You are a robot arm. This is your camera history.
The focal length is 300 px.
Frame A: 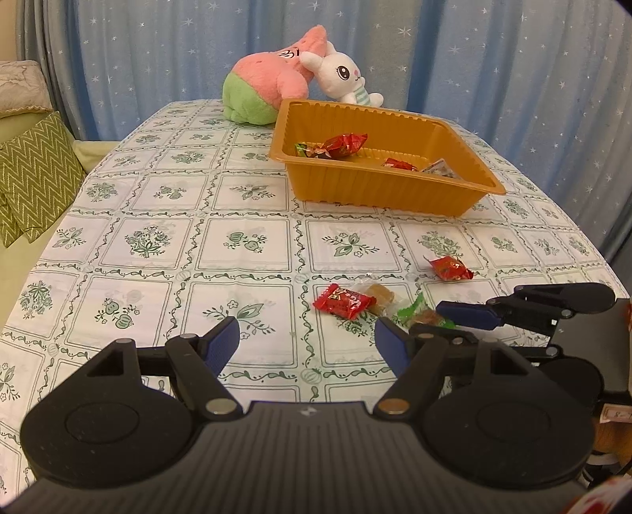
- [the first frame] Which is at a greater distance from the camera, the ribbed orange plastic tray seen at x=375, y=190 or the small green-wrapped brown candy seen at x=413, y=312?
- the ribbed orange plastic tray
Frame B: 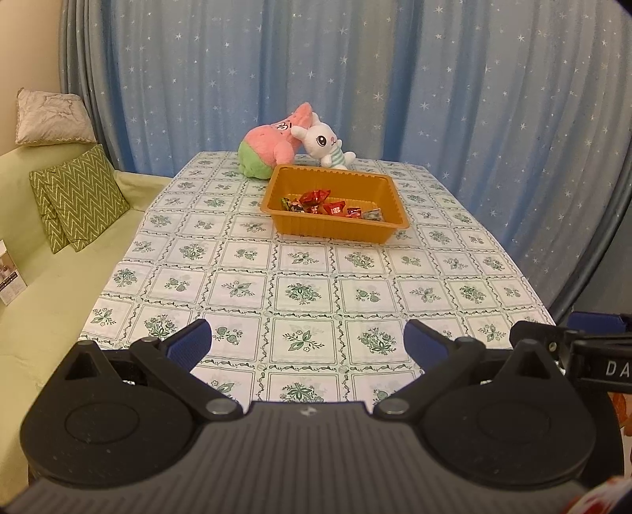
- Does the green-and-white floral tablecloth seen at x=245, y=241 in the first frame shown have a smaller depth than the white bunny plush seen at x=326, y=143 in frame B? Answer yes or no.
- yes
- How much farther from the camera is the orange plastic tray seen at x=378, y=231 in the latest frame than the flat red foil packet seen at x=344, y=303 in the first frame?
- 32.2 cm
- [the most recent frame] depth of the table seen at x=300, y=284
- 45.9 cm
